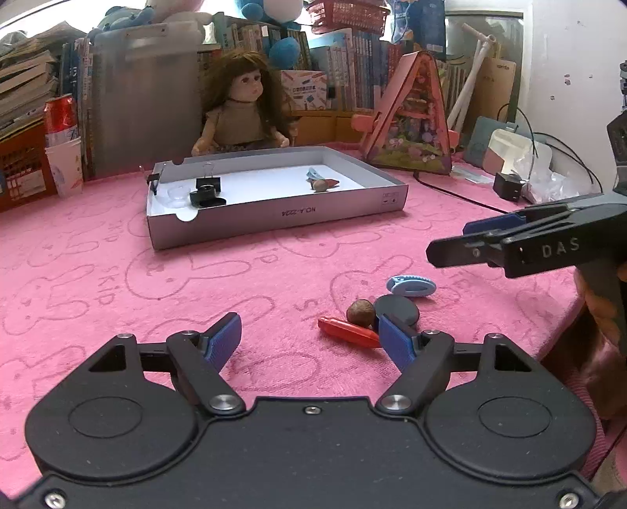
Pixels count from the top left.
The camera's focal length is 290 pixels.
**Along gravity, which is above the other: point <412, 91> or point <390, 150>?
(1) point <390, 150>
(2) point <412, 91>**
2

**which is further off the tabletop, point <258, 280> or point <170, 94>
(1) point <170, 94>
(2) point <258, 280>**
1

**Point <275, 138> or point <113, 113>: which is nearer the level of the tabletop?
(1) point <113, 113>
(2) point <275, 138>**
2

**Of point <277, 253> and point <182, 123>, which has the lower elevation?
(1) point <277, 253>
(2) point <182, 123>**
1

